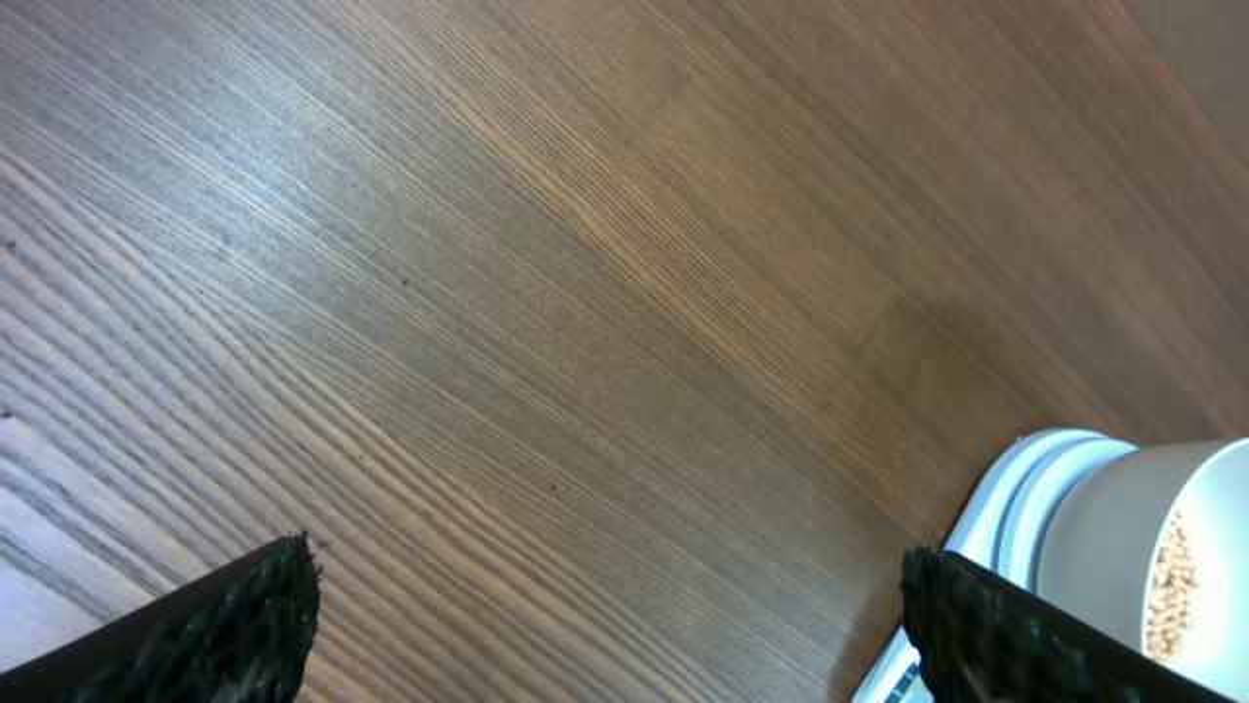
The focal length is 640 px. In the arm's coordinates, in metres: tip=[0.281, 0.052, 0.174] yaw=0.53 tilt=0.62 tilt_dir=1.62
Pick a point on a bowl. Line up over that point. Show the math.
Bowl: at (1177, 477)
Spot straight below the gripper: (488, 465)
Error right in the picture ≈ 0.283 m
Error up in the picture ≈ -0.004 m
Picture right, in the arm's axes = (cos(yaw), sin(yaw)) = (cos(0.53), sin(0.53)) = (0.863, 0.506)
Picture up, in the arm's axes = (-sin(yaw), cos(yaw)) = (-0.506, 0.863)
Move = error right * picture right + error up * picture up = 0.283 * (0.863, 0.506) + (-0.004) * (-0.506, 0.863) = (0.246, 0.140) m
Target = tip + move = (0.281, 0.052) + (0.246, 0.140) = (0.527, 0.192) m
Length of the move = sqrt(0.246^2 + 0.140^2) = 0.283 m
Lined up before moving (within 0.02 m)? 0.283 >= 0.02, so no
